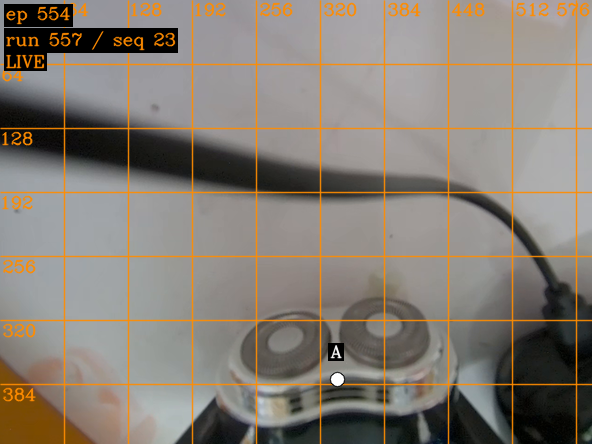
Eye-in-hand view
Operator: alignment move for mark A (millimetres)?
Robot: Left 1 mm, then up 32 mm
